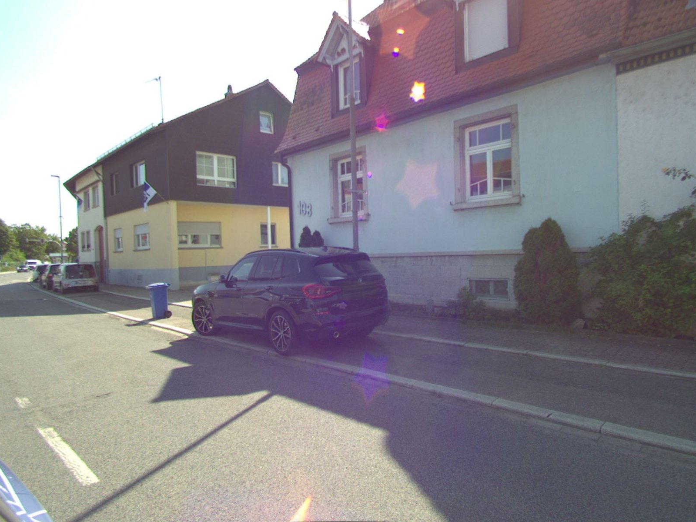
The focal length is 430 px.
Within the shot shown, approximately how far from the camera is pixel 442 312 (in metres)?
9.52

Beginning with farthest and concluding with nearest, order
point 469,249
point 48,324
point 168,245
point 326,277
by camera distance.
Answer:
point 168,245 > point 48,324 > point 469,249 > point 326,277

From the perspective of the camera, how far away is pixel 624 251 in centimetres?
703

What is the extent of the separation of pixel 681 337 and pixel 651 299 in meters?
0.65

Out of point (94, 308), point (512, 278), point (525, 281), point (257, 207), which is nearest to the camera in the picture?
point (525, 281)

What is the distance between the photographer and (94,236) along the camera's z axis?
2930cm

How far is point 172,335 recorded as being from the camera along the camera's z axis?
944 cm

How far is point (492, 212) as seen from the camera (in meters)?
9.06

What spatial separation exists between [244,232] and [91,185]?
12.6 meters

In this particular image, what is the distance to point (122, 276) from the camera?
24944 millimetres

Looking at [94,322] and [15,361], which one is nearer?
[15,361]

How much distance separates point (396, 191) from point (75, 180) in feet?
93.9

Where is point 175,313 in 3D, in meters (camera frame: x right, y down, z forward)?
(-5.08, 1.51, 12.77)

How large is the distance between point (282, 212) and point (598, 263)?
65.6 ft

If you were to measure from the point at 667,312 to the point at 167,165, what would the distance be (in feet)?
64.5

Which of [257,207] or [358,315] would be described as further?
[257,207]

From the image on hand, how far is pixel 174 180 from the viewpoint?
20.3 metres

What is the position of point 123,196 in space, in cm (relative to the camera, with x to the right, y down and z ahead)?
(-1267, -356, 2443)

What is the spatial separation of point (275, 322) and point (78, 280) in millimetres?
19021

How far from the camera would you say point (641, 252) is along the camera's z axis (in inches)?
276

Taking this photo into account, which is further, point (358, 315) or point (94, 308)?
point (94, 308)

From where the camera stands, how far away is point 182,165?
20.6 metres

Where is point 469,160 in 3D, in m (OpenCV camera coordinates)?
(2.69, -2.16, 9.59)
